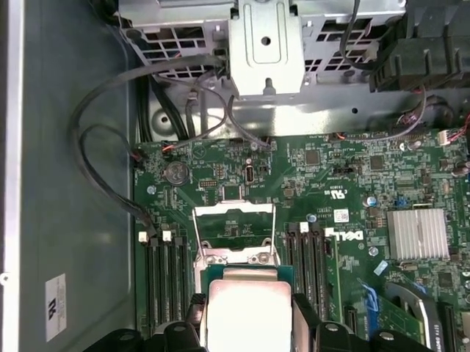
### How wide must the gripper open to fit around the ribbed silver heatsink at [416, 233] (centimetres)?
4.6 cm

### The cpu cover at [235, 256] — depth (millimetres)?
248 mm

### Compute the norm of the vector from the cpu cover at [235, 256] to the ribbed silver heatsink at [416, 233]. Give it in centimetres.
15.6 cm

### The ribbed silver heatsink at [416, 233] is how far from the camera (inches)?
9.6 in

